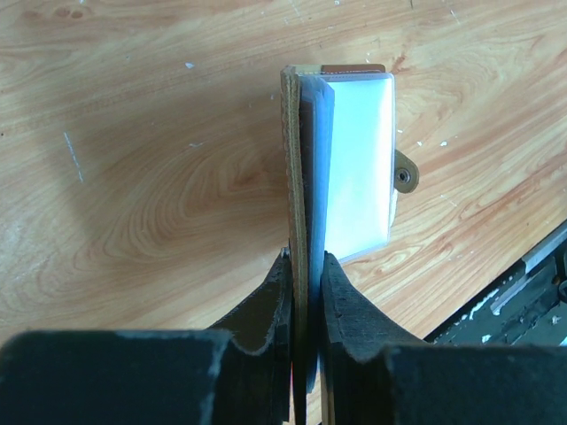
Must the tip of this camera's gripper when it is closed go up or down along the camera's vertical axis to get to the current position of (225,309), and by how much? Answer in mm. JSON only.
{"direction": "down", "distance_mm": 36}

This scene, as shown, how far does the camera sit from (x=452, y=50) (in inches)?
11.14

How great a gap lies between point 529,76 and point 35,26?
1.210 feet

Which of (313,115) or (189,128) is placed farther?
(189,128)

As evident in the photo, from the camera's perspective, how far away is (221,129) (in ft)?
0.68

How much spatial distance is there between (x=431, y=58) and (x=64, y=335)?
0.30 metres

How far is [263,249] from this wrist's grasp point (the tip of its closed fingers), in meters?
0.08

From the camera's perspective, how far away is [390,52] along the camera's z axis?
0.26 m

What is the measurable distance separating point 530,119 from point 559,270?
16.5 centimetres

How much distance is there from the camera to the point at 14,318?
17.4cm

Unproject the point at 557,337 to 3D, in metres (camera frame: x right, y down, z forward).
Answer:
(0.294, 0.135, 0.385)

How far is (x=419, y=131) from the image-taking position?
0.27 m

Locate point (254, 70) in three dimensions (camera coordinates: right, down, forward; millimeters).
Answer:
(-16, -79, 214)

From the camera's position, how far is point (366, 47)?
0.25m

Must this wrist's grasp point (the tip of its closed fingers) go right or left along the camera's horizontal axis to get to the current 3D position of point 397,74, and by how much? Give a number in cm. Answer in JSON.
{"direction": "right", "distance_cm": 6.9}

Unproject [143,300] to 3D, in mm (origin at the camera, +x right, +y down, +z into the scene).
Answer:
(-70, 45, 198)

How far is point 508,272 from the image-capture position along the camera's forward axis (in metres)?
0.34

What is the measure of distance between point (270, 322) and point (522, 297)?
36.6 cm

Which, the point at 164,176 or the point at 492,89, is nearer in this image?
the point at 164,176

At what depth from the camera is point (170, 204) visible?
200mm

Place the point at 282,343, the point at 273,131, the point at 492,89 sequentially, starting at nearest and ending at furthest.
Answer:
1. the point at 282,343
2. the point at 273,131
3. the point at 492,89

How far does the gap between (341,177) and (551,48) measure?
31.6 centimetres

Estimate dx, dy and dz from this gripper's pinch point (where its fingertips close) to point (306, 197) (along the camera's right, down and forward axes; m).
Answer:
(-0.004, -0.023, -0.055)

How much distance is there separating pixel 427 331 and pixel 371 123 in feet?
0.65

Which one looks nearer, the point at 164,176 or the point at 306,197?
the point at 306,197

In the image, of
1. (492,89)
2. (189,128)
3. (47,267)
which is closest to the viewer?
(47,267)

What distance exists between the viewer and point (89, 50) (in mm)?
179
